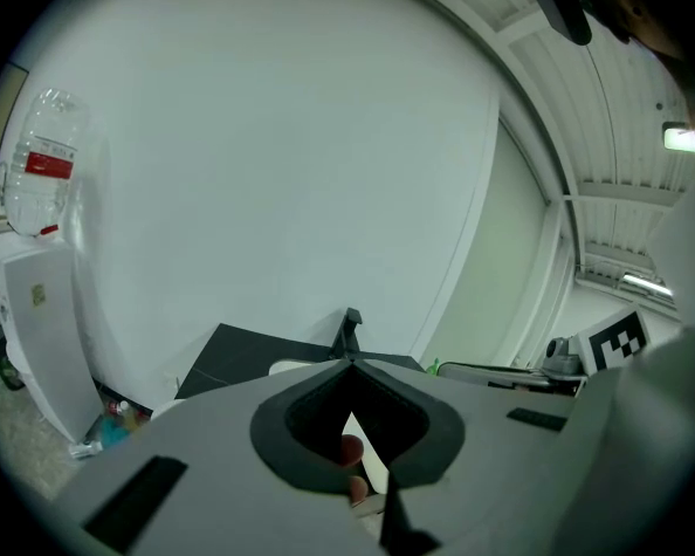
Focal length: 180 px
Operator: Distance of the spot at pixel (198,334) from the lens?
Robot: 45.1 centimetres.
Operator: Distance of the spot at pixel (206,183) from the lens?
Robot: 35.7 centimetres.
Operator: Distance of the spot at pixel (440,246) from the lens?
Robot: 63.4 centimetres.
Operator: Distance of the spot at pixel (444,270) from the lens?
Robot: 67.3 centimetres.
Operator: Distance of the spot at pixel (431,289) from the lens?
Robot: 67.6 centimetres.
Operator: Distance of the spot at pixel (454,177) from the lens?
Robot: 57.3 centimetres.
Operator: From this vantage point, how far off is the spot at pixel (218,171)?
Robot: 35.8 centimetres.
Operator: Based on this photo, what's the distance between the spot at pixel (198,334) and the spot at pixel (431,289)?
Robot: 85.7 centimetres.
